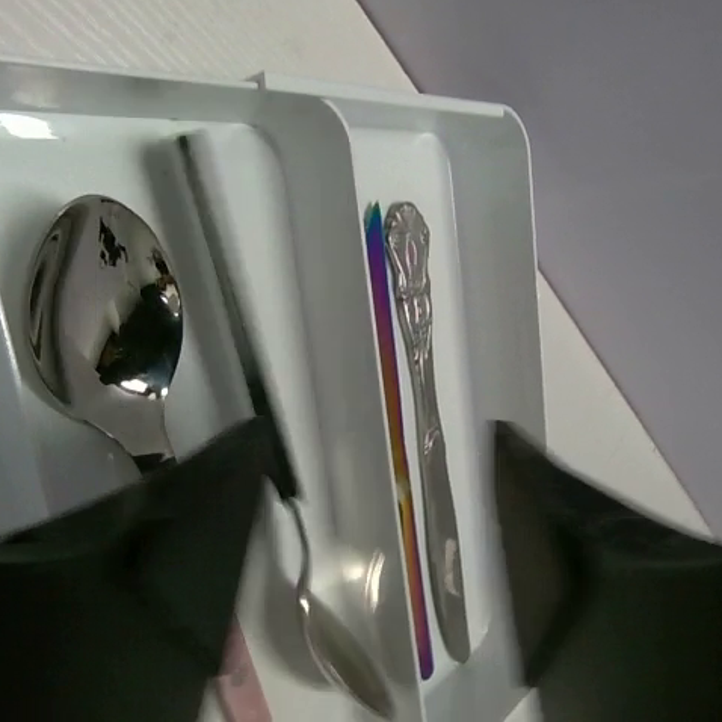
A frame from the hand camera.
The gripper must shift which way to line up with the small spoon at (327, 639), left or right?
left
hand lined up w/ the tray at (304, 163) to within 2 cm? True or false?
false
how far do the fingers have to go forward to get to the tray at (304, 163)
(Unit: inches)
3.7
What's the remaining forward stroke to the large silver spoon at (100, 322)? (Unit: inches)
0.8
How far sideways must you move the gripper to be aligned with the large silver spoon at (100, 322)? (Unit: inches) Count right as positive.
-2.7
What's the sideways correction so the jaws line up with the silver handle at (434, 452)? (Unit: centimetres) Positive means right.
2.2
